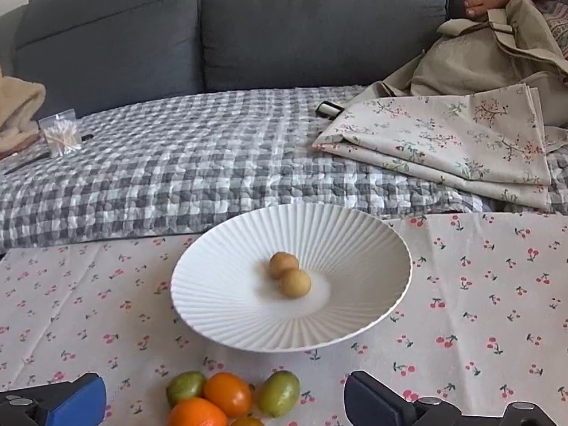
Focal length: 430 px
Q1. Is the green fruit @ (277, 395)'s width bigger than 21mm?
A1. Yes.

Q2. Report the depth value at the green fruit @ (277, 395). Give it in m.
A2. About 0.291m.

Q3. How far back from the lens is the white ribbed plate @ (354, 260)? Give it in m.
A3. About 0.395m.

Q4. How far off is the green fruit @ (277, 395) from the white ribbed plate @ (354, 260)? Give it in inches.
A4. ~6.6in

